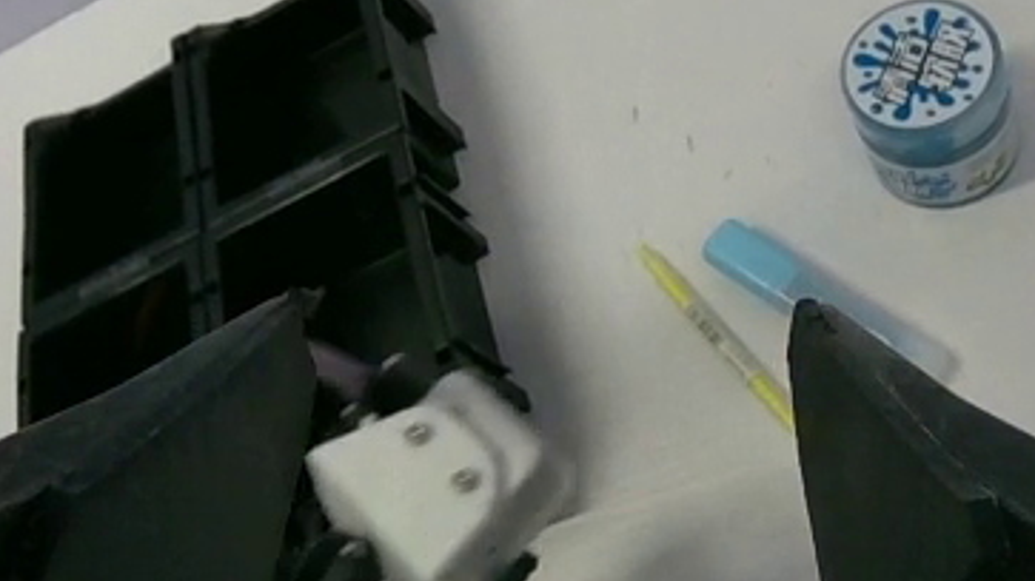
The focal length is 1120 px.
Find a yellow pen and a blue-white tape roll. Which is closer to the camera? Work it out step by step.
Yellow pen: pixel (717, 337), depth ≈ 50.2 cm
Blue-white tape roll: pixel (930, 98), depth ≈ 44.1 cm
Depths: 44.1 < 50.2
Answer: blue-white tape roll
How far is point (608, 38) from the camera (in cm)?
61.1
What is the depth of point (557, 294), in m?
0.553
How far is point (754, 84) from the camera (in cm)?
56.0
